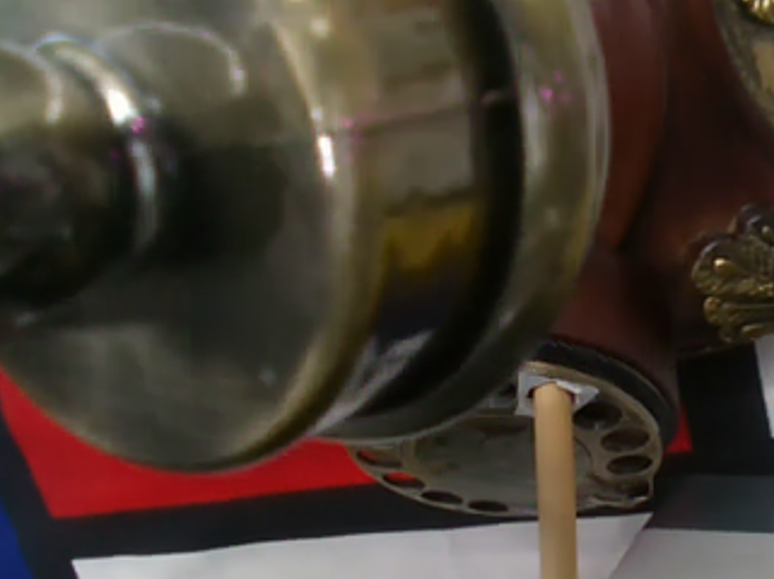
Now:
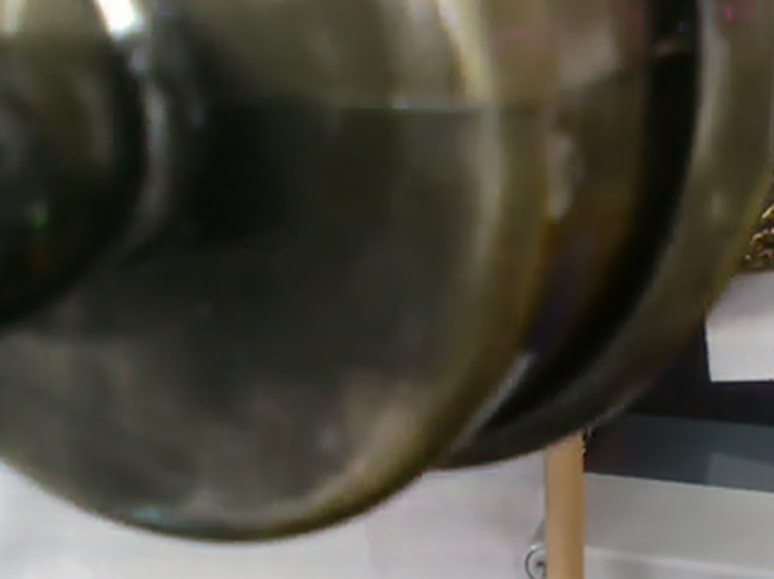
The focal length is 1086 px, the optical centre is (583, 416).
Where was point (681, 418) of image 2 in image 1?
[750, 476]
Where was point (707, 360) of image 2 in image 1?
[767, 418]
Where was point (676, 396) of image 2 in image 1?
[742, 455]
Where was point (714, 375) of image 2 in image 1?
out of view
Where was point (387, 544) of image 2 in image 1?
out of view
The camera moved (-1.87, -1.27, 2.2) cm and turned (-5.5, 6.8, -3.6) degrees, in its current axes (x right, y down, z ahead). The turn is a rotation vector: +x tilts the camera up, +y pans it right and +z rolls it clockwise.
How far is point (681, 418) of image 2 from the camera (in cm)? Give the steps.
Same point in image 1: (750, 476)
Lens distortion: small
Without the rotation = (750, 476) rotated by (5.5, -6.8, 3.6) degrees = (619, 378)
Disparity in x = 619 - 681 = -62 px
Pixels from centre = 619 - 583 = 36 px
Depth = (focal length * move right - pixels from centre * move ahead) / disparity = (1086 * (-1.87) - 36 * 2.2) / (-62) = (-2030.82 - 79.2) / (-62) = -2110.02 / (-62) = 34.0 cm
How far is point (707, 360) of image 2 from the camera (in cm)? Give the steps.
Same point in image 1: (767, 418)
Lens distortion: small
Without the rotation = (767, 418) rotated by (5.5, -6.8, 3.6) degrees = (640, 321)
Disparity in x = 640 - 707 = -67 px
Pixels from centre = 640 - 583 = 57 px
Depth = (focal length * move right - pixels from centre * move ahead) / disparity = (1086 * (-1.87) - 57 * 2.2) / (-67) = (-2030.82 - 125.4) / (-67) = -2156.22 / (-67) = 32.2 cm
